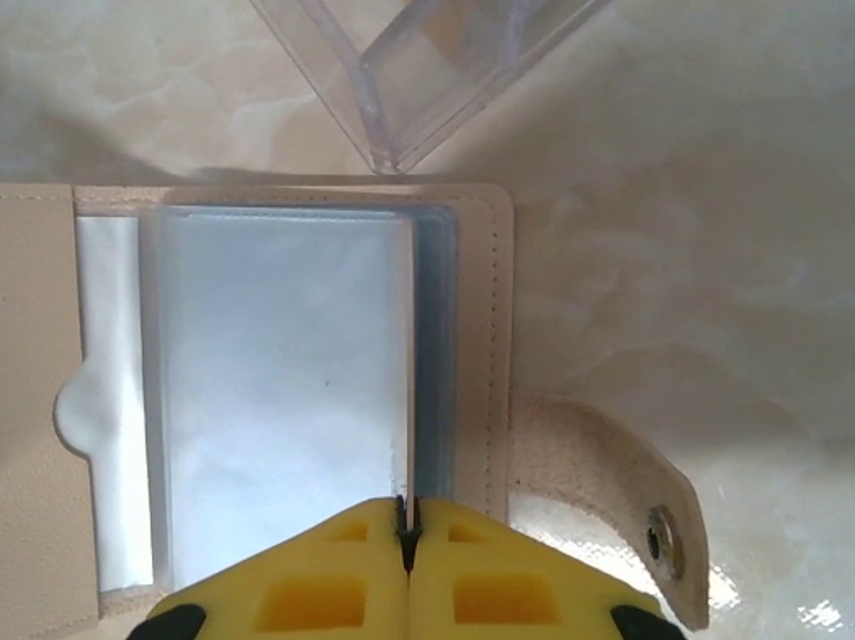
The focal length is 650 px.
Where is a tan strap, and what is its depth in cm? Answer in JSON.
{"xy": [572, 456], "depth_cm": 12.6}
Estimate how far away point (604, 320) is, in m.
0.124
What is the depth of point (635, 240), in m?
0.120
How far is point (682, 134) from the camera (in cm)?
11.6
